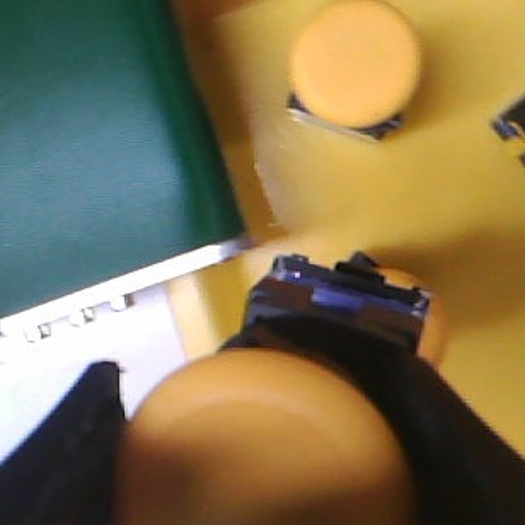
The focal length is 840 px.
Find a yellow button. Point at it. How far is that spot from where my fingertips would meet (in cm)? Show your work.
Where the fingertips would meet: at (275, 427), depth ~ 11.7 cm
Yellow button: at (355, 62), depth ~ 24.4 cm
Ahead = object depth - fingertip depth = 24.4 - 11.7 = 12.7 cm
Right of the fingertips ~ 2.7 cm
Down from the fingertips ~ -7.1 cm
Straight-line distance = sqrt(ahead**2 + right**2 + down**2) = sqrt(12.7**2 + 2.7**2 + (-7.1)**2) = 14.8 cm
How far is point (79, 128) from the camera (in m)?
0.259
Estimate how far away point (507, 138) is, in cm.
29.0
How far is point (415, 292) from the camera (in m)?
0.131
